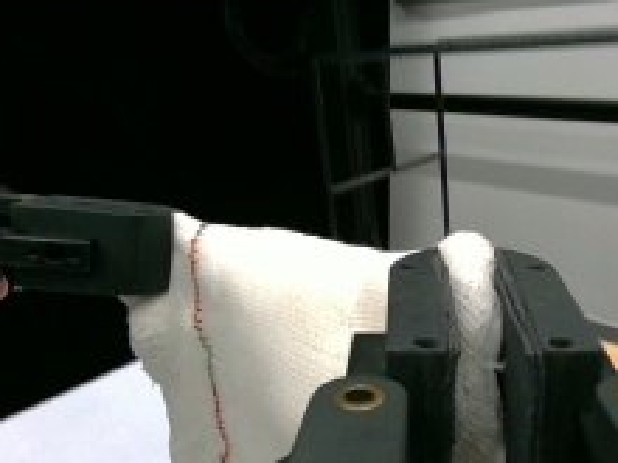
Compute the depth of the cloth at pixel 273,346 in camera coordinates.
about 14.7cm
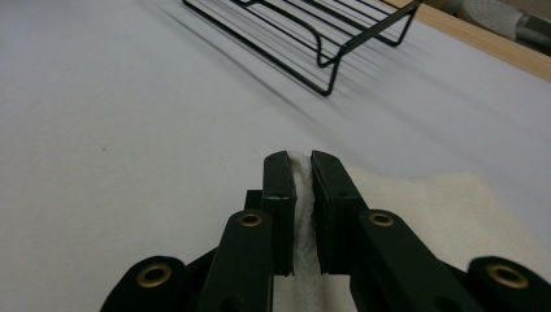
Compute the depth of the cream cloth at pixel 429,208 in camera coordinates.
about 16.2cm
